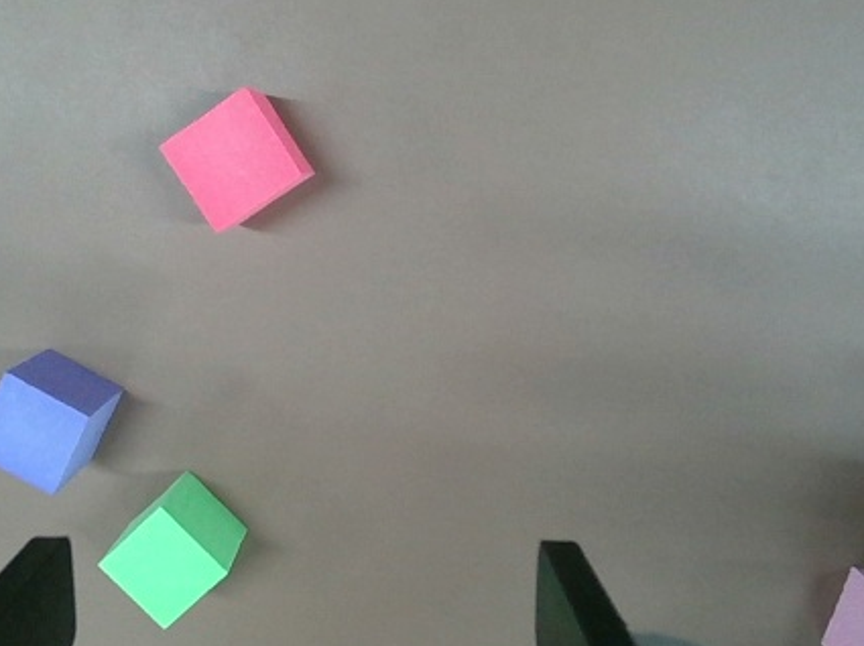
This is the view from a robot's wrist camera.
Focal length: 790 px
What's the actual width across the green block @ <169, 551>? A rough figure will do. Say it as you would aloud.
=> eight centimetres
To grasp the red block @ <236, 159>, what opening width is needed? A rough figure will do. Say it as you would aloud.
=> seven centimetres
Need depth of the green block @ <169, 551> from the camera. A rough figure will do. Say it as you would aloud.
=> forty-nine centimetres
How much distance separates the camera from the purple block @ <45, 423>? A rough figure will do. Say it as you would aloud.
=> forty-eight centimetres
